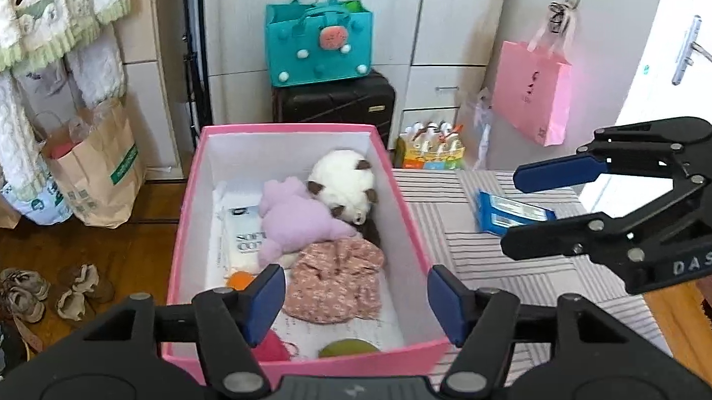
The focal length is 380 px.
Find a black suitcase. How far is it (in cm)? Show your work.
Location: (335, 105)
Endpoints: (280, 87), (393, 110)
Apparent size = √((393 - 280)² + (110 - 87)²) = 115 px
Real size ≈ 34.5 cm
Depth = focal length × real size / apparent size = 380 × 34.5 / 115 = 114.0 cm
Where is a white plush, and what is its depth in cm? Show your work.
Location: (343, 183)
Endpoints: (321, 158), (370, 208)
Apparent size = √((370 - 321)² + (208 - 158)²) = 70 px
Real size ≈ 8.1 cm
Depth = focal length × real size / apparent size = 380 × 8.1 / 70 = 44.0 cm
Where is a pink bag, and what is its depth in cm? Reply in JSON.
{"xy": [534, 94], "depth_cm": 105.3}
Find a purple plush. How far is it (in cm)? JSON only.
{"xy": [295, 222], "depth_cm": 39.8}
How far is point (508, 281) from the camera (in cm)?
42.7
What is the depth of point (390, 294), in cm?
39.3
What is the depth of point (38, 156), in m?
0.705
